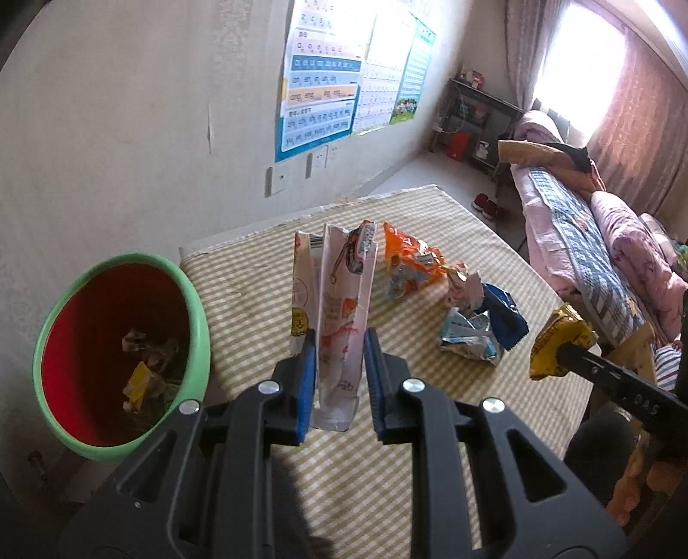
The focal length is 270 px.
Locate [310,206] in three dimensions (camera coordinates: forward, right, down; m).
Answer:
(0.929, -0.113, -0.235)

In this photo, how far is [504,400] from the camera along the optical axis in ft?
0.803

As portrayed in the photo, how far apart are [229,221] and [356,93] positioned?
603 mm

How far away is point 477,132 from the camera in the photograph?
6.600 feet

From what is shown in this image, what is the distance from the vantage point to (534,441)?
4.6 centimetres

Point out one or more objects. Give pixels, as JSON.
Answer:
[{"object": "green bin", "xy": [107, 351]}, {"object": "bed", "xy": [602, 232]}]

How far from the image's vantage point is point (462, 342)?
257mm

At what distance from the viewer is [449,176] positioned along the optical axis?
1849mm

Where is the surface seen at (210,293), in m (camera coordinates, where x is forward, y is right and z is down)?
(0.278, -0.152, 0.025)

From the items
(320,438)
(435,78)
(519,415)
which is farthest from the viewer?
(435,78)

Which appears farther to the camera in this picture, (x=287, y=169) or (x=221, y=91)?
(x=287, y=169)

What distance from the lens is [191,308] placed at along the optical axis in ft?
0.740

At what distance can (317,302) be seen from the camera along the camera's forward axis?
0.397 ft

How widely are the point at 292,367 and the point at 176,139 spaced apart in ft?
1.516

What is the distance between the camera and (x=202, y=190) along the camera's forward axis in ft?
1.566

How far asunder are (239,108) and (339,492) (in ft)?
2.030

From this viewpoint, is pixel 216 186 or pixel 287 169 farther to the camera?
pixel 287 169

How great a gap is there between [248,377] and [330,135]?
2.561ft
